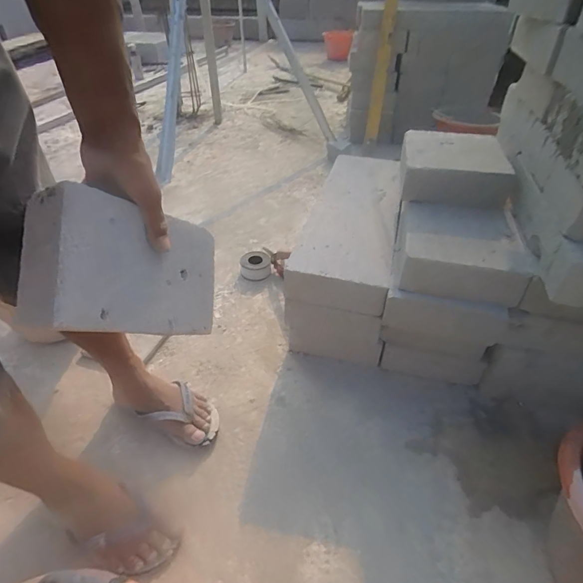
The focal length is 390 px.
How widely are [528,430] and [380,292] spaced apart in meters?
0.367

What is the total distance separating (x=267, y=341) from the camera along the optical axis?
90.6cm

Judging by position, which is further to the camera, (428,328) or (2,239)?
(428,328)

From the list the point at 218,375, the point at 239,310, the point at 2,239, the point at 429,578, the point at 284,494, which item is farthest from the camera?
the point at 239,310

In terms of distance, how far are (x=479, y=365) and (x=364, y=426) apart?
25.0cm

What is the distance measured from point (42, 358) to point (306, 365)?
598mm

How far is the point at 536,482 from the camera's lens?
2.116 ft

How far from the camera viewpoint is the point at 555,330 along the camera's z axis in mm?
633

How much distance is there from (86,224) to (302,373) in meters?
0.560

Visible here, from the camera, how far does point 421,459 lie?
0.698m

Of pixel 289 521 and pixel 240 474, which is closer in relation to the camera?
pixel 289 521

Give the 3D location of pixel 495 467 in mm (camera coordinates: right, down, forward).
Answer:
(353, 303, 679)

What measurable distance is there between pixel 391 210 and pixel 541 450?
0.570 metres

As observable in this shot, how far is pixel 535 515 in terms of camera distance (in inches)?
23.54

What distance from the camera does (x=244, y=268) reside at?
42.77 inches

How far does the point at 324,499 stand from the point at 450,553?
195 millimetres

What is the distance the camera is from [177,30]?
1.590 metres

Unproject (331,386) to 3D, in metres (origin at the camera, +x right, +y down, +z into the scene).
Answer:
(0.083, 0.195, 0.805)

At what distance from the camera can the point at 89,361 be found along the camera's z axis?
87.6 centimetres

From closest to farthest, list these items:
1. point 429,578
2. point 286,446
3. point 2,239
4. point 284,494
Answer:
point 2,239, point 429,578, point 284,494, point 286,446

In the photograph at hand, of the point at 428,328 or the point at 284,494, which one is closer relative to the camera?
the point at 284,494

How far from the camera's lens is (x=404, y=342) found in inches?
30.53

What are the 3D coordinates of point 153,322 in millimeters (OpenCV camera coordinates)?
(-151, 34, 428)
